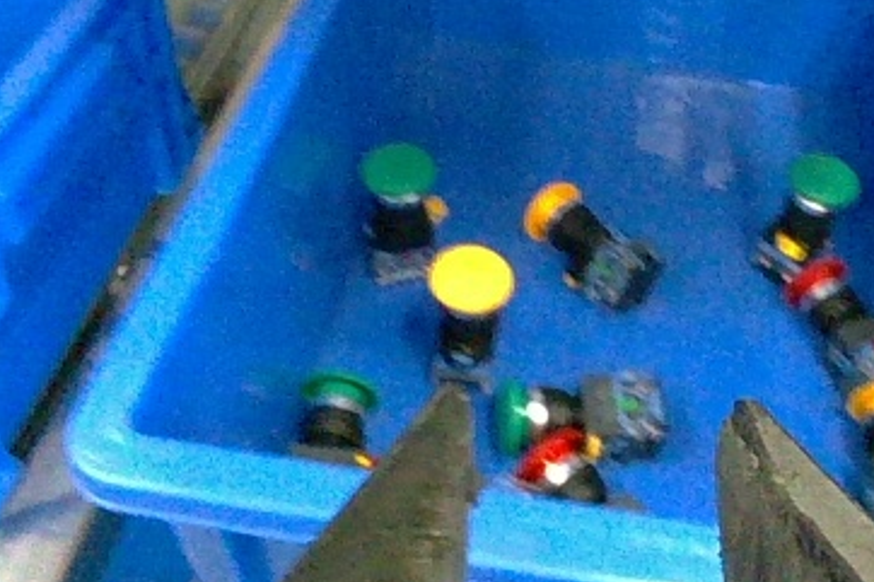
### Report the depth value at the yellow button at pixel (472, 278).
About 0.460 metres

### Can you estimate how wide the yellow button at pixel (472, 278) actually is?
About 0.040 metres

